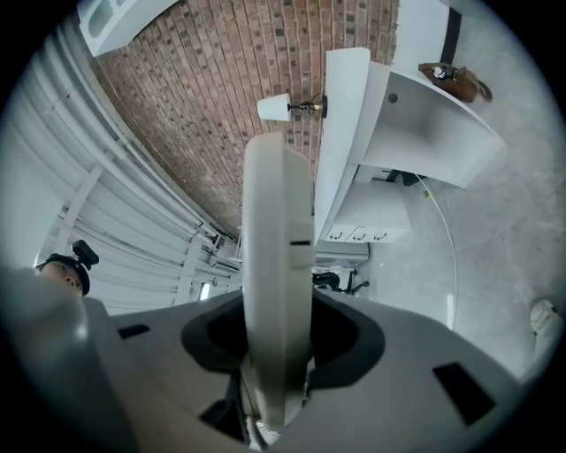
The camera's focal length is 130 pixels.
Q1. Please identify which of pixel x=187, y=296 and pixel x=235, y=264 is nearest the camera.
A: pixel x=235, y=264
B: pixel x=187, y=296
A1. B

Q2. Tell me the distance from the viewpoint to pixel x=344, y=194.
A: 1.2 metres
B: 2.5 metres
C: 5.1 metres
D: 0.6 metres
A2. D

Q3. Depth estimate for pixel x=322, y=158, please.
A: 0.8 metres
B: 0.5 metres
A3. A

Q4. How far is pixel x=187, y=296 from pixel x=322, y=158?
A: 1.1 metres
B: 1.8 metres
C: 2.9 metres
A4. C

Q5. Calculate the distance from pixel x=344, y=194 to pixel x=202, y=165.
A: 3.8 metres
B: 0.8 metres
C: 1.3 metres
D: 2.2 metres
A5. C

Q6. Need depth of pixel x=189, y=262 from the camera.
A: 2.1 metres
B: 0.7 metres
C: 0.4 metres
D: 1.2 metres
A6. A

